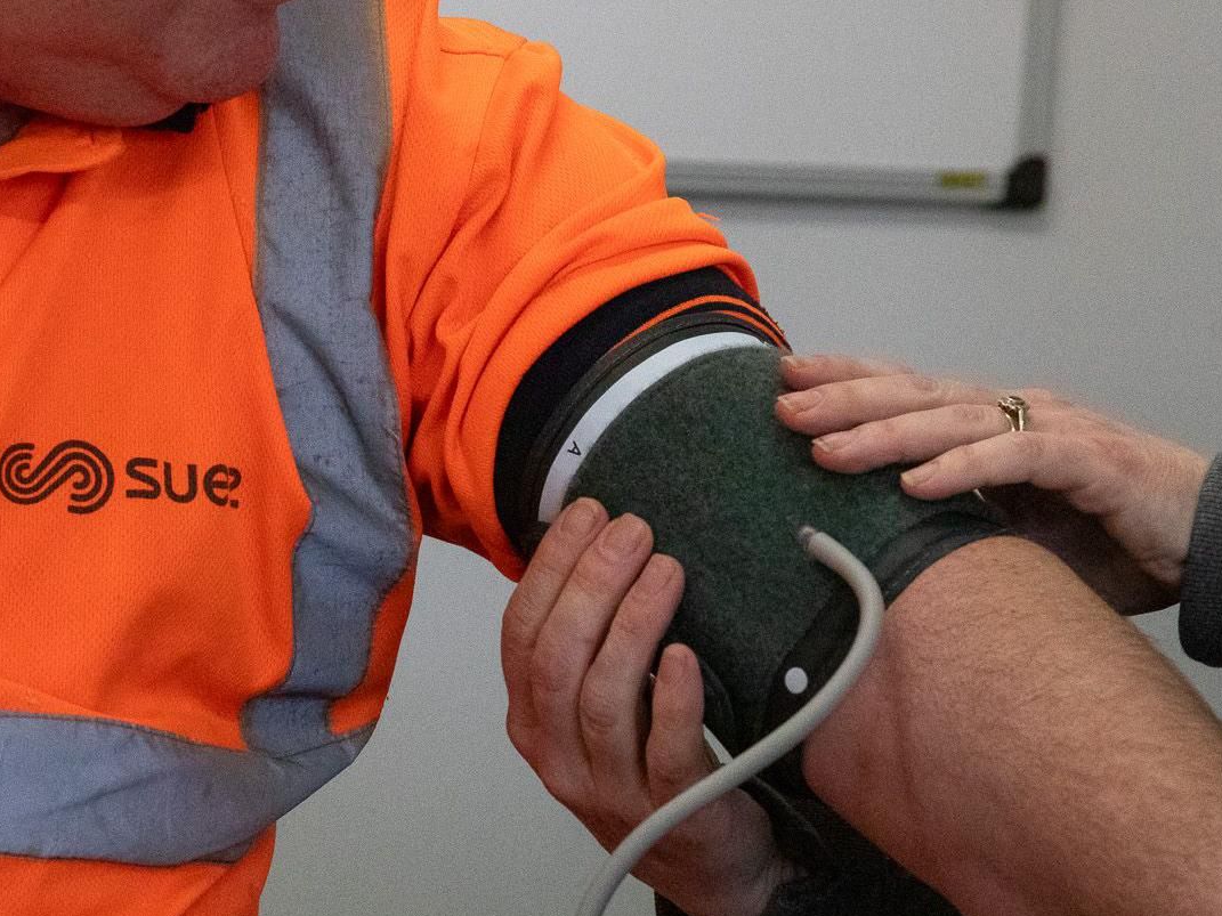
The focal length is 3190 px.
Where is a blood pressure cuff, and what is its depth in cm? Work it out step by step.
Location: (728, 507)
Opposite edges: (588, 371), (855, 627)
Span in pixels = sqrt((855 - 588)^2 + (627 - 371)^2) = 370 px
Real span: about 14.8 cm
Depth = focal length * real span / span in pixels = 3190 * 14.8 / 370 = 127.6 cm
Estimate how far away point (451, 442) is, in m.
1.323
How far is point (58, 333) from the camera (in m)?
1.247
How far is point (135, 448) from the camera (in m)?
1.244
